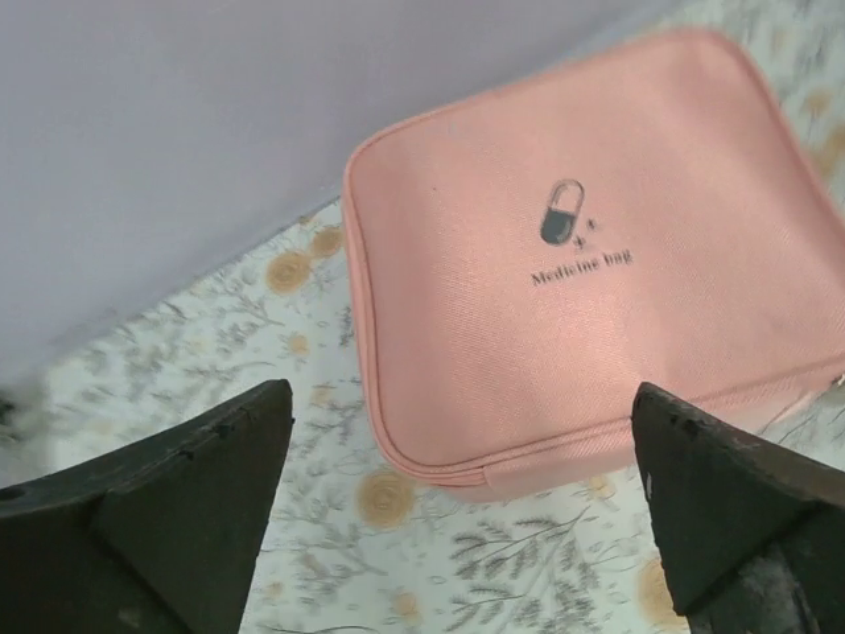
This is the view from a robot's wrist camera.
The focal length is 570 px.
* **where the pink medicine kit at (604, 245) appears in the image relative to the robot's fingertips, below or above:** above
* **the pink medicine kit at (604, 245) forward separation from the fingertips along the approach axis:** 13.8 centimetres
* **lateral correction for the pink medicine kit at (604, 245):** right
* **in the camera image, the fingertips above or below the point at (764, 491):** above
